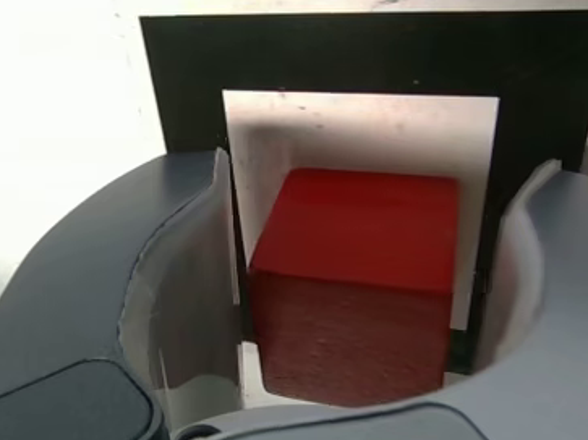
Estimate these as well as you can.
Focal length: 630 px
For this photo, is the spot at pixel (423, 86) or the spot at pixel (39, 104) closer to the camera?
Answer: the spot at pixel (423, 86)
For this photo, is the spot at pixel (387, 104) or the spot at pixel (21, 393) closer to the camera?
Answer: the spot at pixel (21, 393)
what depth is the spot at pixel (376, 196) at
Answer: 14.7 cm
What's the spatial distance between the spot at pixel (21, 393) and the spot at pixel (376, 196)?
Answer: 9.5 cm
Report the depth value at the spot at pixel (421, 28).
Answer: 13.2 cm
